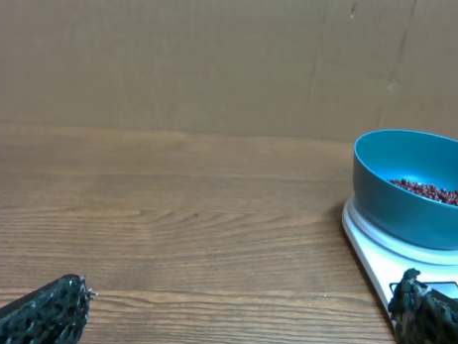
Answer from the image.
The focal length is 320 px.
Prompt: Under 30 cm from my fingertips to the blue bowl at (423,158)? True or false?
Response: False.

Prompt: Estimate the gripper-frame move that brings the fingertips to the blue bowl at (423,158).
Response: Right: 22.6 cm, down: 8.2 cm and forward: 30.5 cm.

